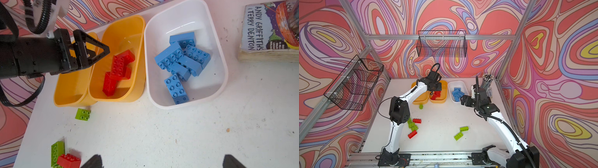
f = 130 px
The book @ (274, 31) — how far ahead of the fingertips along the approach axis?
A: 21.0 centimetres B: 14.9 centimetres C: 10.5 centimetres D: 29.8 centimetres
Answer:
A
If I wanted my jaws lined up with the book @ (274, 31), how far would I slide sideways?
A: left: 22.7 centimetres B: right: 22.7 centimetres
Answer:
B
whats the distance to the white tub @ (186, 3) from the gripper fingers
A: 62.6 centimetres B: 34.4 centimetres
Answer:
B
